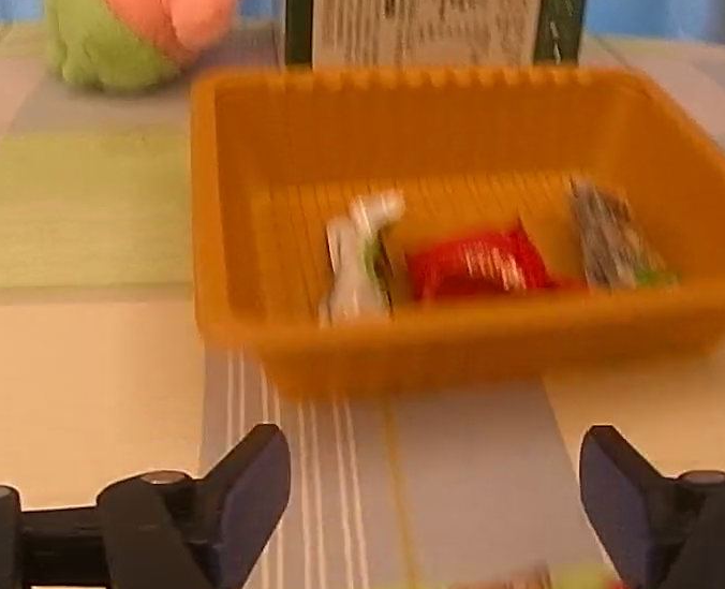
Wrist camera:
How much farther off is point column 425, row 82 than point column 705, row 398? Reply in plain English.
From the viewpoint, point column 425, row 82 is farther than point column 705, row 398 by approximately 9.6 centimeters.

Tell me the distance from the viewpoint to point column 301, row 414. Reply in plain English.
Along the camera's viewing axis, point column 301, row 414 is 32.8 centimeters out.

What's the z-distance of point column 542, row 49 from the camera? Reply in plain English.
The distance from the camera to point column 542, row 49 comes out to 52.3 centimeters.

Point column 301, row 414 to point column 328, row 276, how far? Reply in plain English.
The estimated distance from point column 328, row 276 to point column 301, row 414 is 9.1 centimeters.

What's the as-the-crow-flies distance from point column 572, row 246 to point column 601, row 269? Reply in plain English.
The 3D distance between point column 572, row 246 and point column 601, row 269 comes to 4.9 centimeters.

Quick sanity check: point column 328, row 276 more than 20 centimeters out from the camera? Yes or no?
Yes

